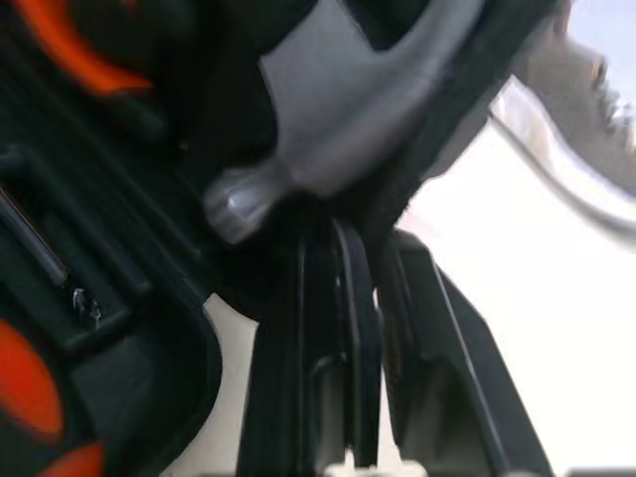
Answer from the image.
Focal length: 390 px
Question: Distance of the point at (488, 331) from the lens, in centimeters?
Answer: About 6.2 cm

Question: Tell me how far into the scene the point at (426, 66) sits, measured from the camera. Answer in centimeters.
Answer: About 6.6 cm

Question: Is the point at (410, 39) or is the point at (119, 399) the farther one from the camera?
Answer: The point at (119, 399)

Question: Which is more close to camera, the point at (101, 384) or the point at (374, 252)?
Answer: The point at (374, 252)

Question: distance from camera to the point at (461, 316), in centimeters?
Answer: About 6.3 cm

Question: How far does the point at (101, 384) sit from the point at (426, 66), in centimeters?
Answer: About 11.7 cm

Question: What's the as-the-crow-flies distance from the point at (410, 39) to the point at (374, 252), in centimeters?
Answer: About 3.9 cm

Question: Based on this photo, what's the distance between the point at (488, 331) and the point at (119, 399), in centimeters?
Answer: About 10.3 cm

